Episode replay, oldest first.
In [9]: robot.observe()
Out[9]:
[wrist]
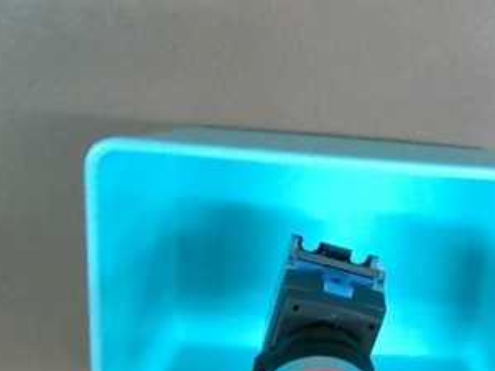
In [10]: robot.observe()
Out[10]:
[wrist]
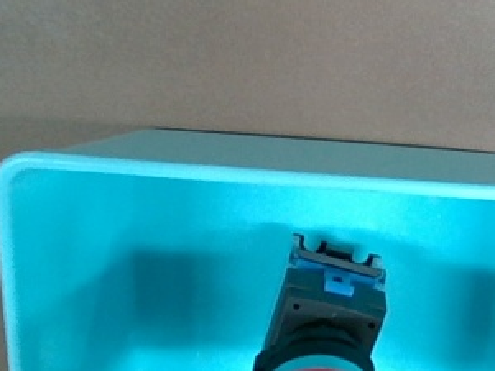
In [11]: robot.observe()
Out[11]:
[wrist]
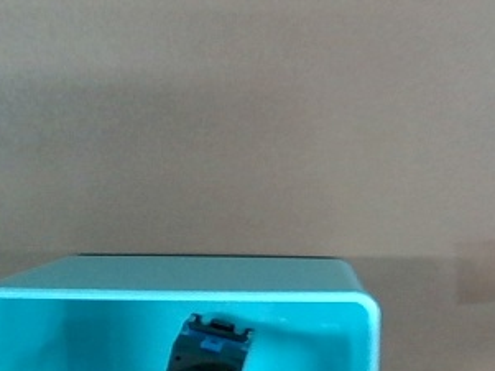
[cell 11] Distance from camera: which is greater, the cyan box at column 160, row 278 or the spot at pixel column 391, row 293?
the spot at pixel column 391, row 293
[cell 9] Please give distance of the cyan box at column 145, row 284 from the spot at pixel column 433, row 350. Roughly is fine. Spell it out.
twelve centimetres
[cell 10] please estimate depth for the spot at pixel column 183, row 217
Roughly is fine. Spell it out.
twenty-two centimetres
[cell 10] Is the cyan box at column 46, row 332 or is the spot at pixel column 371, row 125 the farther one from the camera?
the spot at pixel column 371, row 125
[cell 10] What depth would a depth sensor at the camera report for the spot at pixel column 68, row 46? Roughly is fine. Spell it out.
twenty-one centimetres
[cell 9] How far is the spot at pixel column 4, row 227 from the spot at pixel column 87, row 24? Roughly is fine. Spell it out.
nine centimetres
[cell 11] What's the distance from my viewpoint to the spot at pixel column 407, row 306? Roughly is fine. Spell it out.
twenty-eight centimetres
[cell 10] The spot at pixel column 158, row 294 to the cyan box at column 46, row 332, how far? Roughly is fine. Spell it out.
six centimetres
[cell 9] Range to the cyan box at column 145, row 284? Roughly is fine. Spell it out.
twenty-three centimetres
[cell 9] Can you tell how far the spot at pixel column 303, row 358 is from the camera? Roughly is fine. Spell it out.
fifteen centimetres
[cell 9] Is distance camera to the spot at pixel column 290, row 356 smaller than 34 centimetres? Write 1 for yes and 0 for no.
1
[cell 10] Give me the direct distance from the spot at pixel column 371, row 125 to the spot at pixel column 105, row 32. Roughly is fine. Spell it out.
nine centimetres
